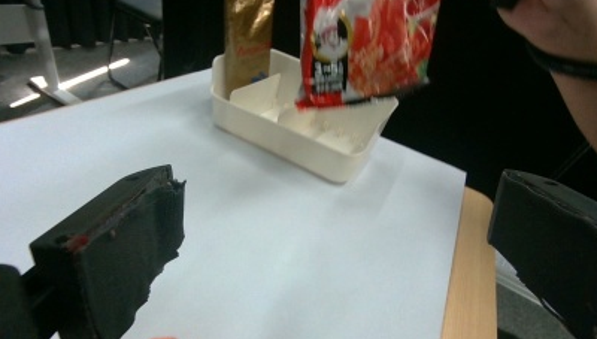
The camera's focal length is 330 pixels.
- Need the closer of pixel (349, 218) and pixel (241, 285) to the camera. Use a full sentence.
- From the camera's viewpoint, the closer of pixel (349, 218) and pixel (241, 285) is pixel (241, 285).
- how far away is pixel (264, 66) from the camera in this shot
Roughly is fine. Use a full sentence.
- The camera sees pixel (264, 66) at a depth of 0.48 meters.
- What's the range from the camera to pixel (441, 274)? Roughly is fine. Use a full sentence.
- The depth of pixel (441, 274) is 0.33 meters.
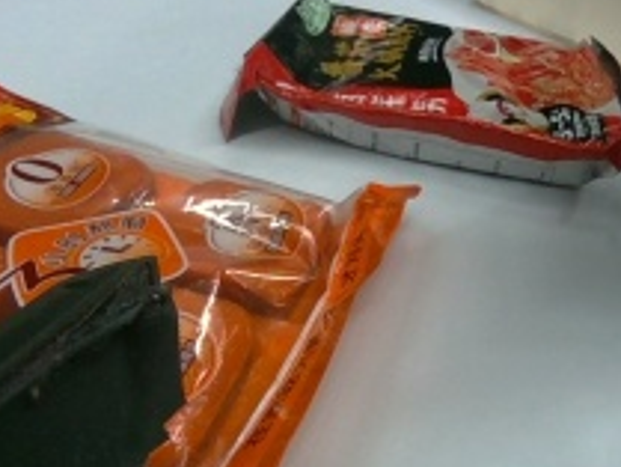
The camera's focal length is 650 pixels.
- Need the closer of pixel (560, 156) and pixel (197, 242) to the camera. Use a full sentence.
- From the camera's viewpoint, the closer of pixel (560, 156) and pixel (197, 242) is pixel (197, 242).
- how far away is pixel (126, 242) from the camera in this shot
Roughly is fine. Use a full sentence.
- The camera sees pixel (126, 242) at a depth of 0.23 meters.
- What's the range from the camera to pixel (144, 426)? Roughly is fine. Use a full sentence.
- The depth of pixel (144, 426) is 0.08 meters.
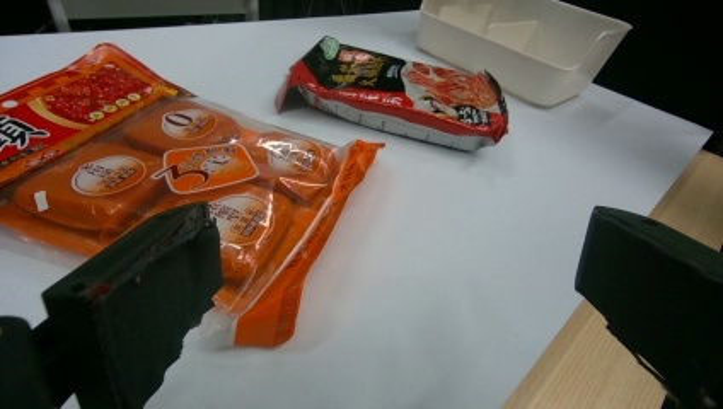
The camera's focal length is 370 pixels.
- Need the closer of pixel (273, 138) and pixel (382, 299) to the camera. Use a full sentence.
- From the camera's viewpoint, the closer of pixel (273, 138) and pixel (382, 299) is pixel (382, 299).
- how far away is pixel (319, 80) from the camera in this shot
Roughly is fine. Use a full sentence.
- The camera sees pixel (319, 80) at a depth of 0.35 meters.
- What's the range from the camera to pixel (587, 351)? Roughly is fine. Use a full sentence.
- The depth of pixel (587, 351) is 0.20 meters.
